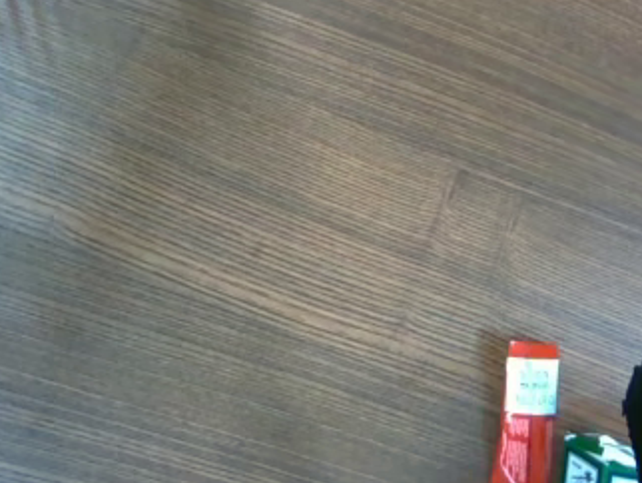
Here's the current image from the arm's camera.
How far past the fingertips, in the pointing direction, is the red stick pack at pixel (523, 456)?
142 millimetres
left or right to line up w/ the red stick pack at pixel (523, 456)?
right
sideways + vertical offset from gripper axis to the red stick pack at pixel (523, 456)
right: 101 millimetres, down: 188 millimetres
